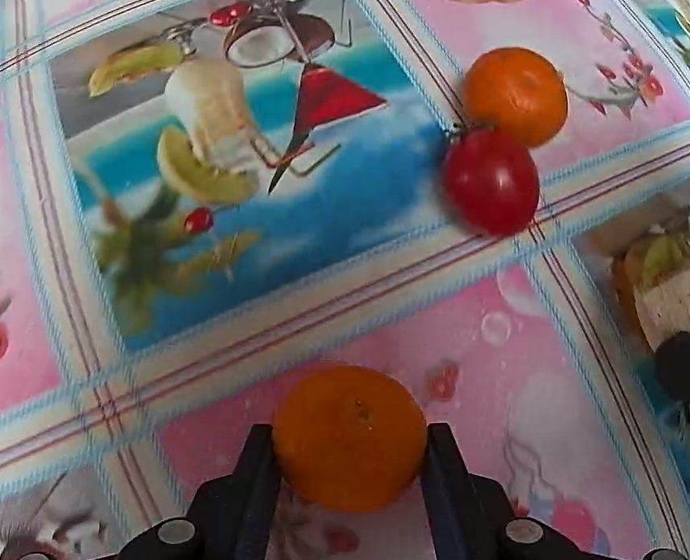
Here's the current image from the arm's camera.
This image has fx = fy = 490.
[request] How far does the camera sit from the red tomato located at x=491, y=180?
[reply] Roughly 13.2 cm.
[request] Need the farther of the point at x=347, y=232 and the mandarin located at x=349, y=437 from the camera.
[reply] The point at x=347, y=232.
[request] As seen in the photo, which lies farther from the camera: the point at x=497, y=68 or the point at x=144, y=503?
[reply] The point at x=497, y=68.
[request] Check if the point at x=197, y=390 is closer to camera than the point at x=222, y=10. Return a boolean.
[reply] True
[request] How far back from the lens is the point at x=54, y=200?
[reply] Roughly 14.2 cm.
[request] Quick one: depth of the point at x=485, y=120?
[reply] Roughly 14.9 cm.
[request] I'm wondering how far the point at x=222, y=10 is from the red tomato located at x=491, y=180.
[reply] Roughly 12.5 cm.
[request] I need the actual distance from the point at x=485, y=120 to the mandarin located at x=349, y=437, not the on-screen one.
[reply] Roughly 10.7 cm.
